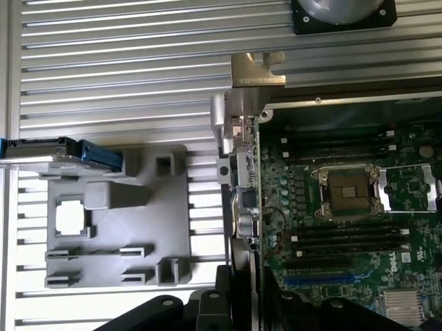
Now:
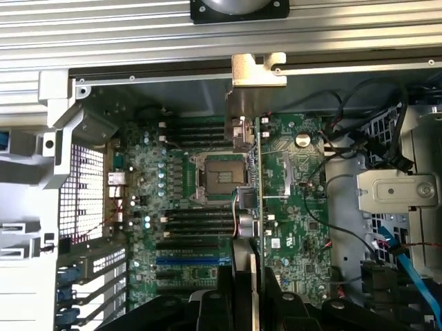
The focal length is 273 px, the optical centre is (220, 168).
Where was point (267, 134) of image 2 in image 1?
[394, 147]
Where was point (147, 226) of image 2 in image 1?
[273, 245]
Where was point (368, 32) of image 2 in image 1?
out of view
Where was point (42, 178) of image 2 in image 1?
[150, 199]
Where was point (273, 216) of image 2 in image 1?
[407, 231]
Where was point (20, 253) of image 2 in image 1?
[140, 279]
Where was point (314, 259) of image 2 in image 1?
out of view
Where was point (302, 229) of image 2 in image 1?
[432, 242]
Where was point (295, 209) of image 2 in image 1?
[423, 222]
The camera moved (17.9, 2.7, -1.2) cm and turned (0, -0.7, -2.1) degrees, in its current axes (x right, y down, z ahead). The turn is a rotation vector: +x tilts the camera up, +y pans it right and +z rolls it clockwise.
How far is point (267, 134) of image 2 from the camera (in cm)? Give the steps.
Same point in image 1: (394, 147)
Lens distortion: small
Corrected for the turn = (394, 147) rotated by (0, 0.7, 2.1) degrees = (399, 153)
Parallax in x = 399 − 267 = 132 px
Pixels from centre = 399 − 220 = 179 px
Depth = (focal length × move right − pixels from centre × move ahead) ÷ parallax = (273 × 17.9 − 179 × (-1.2)) ÷ 132 = (4886.7 − (-214.8)) ÷ 132 = 5101.5 ÷ 132 = 38.6 cm
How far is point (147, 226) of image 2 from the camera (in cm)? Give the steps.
Same point in image 1: (273, 245)
Lens distortion: small
Corrected for the turn = (273, 245) rotated by (0, 0.7, 2.1) degrees = (274, 247)
Parallax in x = 274 − 147 = 127 px
Pixels from centre = 274 − 220 = 54 px
Depth = (focal length × move right − pixels from centre × move ahead) ÷ parallax = (273 × 17.9 − 54 × (-1.2)) ÷ 127 = (4886.7 − (-64.8)) ÷ 127 = 4951.5 ÷ 127 = 39.0 cm
